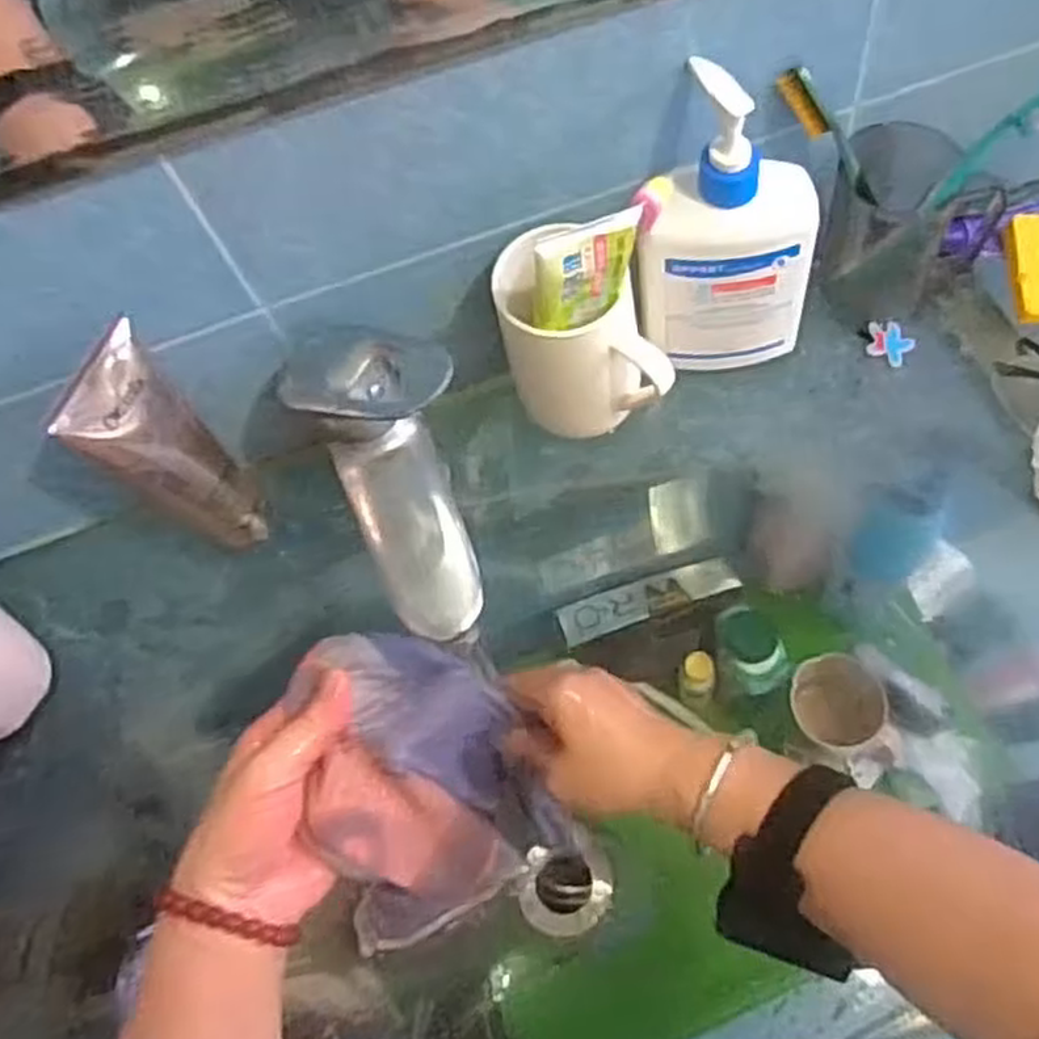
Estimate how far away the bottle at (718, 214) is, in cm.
50.3
